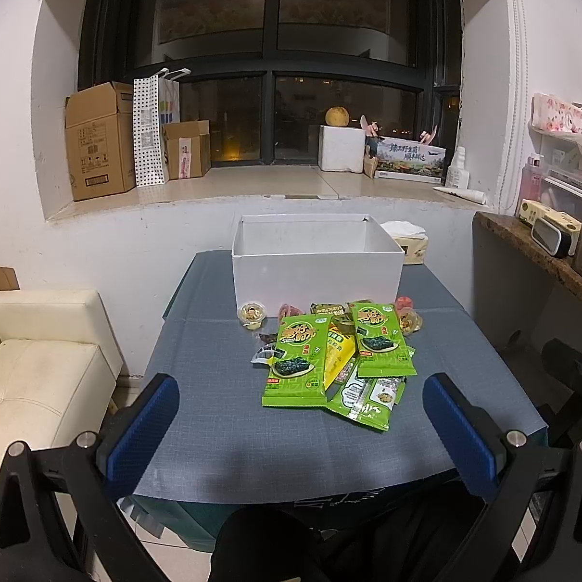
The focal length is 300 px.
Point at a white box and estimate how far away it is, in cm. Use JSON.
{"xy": [302, 261], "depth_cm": 46.0}
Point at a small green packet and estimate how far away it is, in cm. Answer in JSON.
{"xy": [297, 374], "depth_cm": 35.7}
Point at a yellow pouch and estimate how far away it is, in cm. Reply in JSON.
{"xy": [342, 346], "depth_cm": 39.6}
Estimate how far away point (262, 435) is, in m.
0.318
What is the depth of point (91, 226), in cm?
68.6
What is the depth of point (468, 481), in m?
0.067
